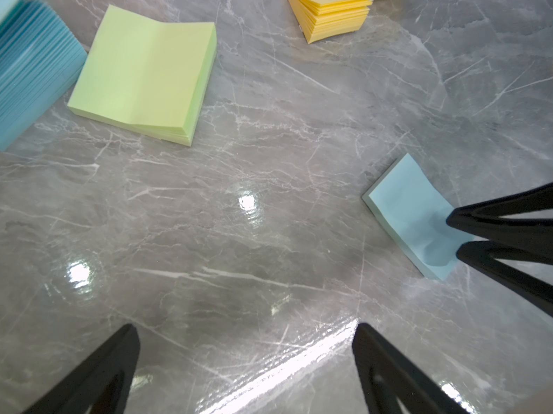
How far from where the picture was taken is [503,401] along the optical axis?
199 millimetres

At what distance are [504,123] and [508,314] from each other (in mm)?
163

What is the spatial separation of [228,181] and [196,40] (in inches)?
3.53

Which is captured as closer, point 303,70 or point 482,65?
point 303,70

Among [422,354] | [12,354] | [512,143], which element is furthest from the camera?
[512,143]

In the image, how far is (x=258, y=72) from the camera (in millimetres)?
182

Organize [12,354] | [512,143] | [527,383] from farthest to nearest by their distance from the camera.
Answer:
[512,143] → [527,383] → [12,354]

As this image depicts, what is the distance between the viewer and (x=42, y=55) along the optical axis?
0.12 metres

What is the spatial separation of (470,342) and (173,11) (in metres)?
0.33

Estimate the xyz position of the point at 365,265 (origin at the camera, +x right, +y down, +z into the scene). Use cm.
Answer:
(6.3, 4.0, 18.3)

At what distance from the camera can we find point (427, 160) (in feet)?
0.71

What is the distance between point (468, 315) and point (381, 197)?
0.363 feet

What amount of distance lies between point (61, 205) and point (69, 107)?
0.187 feet

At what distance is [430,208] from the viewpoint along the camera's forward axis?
199 millimetres

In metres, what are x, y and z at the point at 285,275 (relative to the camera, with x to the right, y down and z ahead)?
(0.005, 0.044, 0.163)

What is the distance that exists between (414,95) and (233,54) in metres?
0.16

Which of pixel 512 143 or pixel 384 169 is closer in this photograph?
pixel 384 169

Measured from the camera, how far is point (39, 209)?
0.12 m

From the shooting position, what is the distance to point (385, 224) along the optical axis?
0.617 ft

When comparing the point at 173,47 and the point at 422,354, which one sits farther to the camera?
the point at 422,354

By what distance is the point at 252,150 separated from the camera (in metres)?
0.17

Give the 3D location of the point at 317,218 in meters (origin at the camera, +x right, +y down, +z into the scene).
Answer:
(0.028, 0.008, 0.177)

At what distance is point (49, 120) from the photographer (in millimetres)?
131
